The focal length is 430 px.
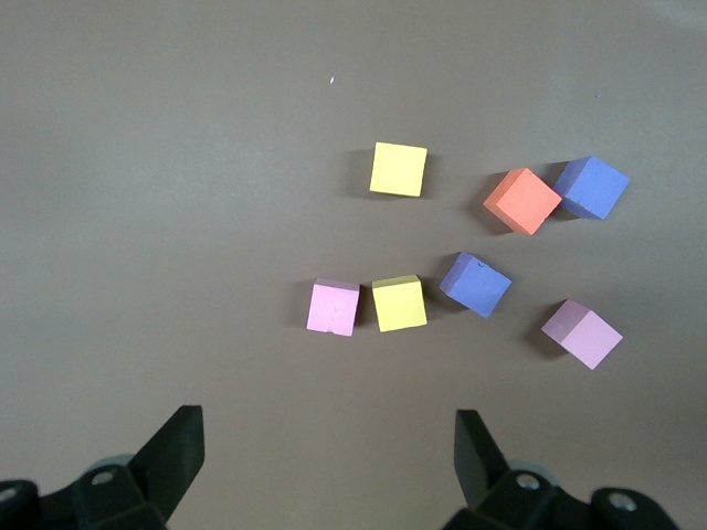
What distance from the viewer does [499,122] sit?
0.582m

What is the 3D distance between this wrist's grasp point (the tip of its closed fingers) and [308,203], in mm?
466

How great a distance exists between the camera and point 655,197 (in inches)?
23.40

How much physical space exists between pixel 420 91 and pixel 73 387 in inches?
26.33

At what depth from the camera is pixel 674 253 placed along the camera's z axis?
1.987ft

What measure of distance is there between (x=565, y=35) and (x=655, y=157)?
20.8cm

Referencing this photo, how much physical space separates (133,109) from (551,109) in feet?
1.877

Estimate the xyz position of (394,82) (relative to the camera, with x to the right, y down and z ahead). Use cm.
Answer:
(5.1, -25.3, 57.5)

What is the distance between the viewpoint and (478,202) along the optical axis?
0.599 metres

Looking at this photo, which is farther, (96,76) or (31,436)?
(31,436)

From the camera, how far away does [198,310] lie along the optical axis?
625 mm

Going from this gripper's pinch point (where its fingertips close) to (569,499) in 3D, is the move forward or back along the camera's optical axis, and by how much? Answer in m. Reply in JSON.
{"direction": "back", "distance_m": 0.057}

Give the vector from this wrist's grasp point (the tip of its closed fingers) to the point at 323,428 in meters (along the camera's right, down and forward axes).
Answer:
(-0.041, 0.180, 0.486)

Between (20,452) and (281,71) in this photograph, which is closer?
(281,71)

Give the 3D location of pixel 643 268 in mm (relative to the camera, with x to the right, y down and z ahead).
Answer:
(411, -1, 609)

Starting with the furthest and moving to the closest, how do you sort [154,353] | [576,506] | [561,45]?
[154,353] > [561,45] > [576,506]

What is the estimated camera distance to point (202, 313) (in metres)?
0.625

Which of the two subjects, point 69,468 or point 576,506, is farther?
point 69,468

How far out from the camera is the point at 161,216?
1.982 ft

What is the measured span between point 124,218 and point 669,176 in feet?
2.522

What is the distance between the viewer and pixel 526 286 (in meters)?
0.616

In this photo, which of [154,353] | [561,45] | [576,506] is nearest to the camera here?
[576,506]

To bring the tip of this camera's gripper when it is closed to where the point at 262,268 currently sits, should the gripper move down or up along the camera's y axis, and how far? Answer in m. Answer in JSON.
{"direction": "up", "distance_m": 0.064}

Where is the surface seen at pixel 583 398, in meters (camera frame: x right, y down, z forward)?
(0.340, 0.193, 0.638)

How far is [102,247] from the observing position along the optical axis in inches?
24.08

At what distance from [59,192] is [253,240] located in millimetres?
283

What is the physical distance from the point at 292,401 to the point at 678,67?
710 mm
